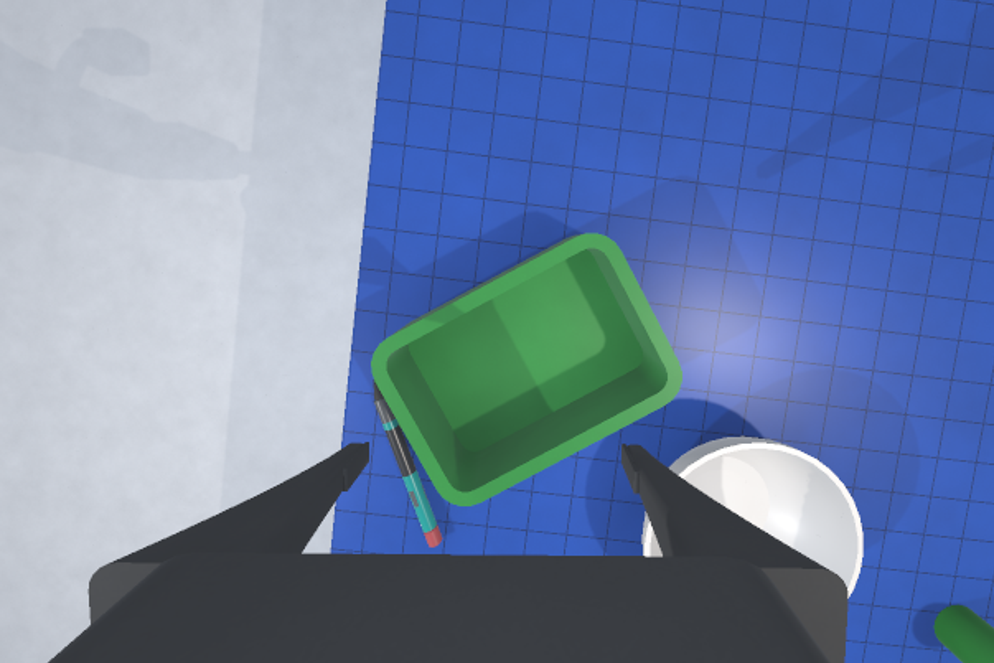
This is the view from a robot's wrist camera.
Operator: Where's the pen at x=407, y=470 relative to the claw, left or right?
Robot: left
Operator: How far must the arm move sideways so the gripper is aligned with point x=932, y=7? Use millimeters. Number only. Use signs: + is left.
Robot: -249
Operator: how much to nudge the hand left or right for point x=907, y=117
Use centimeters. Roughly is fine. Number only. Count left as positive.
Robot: -24
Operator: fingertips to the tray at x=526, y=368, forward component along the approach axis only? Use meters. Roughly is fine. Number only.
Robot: 0.13
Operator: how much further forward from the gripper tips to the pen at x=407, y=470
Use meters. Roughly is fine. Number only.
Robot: 0.13
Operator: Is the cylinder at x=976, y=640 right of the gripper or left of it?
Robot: right
